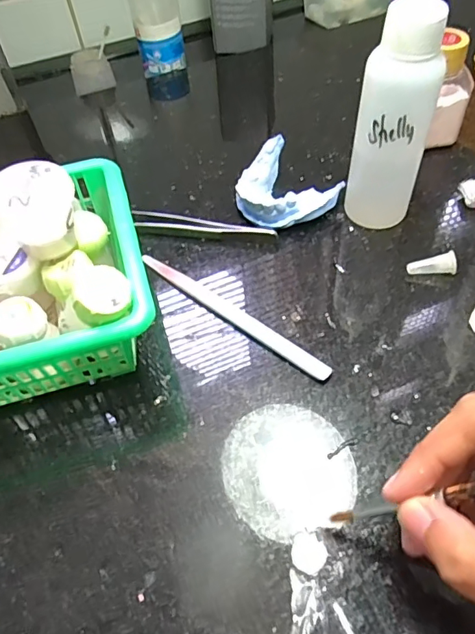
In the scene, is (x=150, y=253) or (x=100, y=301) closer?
(x=100, y=301)

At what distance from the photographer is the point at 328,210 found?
32.0cm

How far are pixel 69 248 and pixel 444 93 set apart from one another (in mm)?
285

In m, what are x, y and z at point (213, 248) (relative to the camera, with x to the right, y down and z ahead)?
(-0.015, -0.044, 0.316)

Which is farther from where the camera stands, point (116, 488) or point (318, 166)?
point (318, 166)

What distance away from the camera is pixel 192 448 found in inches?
9.27

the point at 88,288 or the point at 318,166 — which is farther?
the point at 318,166

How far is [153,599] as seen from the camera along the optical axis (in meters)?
0.198

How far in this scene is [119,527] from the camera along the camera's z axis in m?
0.215

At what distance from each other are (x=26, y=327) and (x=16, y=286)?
2.5 centimetres

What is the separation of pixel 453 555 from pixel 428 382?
10.7 cm

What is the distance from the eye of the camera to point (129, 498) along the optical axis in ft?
0.731

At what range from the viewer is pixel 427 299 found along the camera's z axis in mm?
281

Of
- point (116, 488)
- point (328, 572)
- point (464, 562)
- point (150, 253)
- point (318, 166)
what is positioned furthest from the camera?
point (318, 166)

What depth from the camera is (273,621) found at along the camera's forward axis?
191 millimetres

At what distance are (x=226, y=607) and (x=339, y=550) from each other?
51mm

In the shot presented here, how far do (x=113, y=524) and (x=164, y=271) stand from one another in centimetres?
14.8

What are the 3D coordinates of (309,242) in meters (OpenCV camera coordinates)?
(0.046, -0.047, 0.313)

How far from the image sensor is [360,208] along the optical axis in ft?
1.023

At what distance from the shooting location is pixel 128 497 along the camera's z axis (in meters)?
0.223

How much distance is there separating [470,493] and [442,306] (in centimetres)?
13.3

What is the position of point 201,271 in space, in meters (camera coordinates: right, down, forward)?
(-0.022, -0.028, 0.305)

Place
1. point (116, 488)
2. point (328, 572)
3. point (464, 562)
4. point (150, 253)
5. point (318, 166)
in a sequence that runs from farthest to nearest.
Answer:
1. point (318, 166)
2. point (150, 253)
3. point (116, 488)
4. point (328, 572)
5. point (464, 562)
